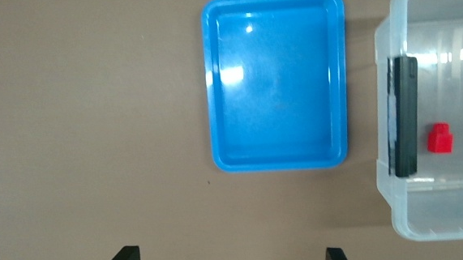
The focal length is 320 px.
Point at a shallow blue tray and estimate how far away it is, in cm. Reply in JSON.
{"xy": [274, 46], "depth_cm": 61.3}
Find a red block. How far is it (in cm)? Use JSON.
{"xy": [439, 138], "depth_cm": 58.6}
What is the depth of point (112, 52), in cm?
63.4
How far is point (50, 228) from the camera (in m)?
0.701
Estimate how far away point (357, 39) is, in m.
0.604
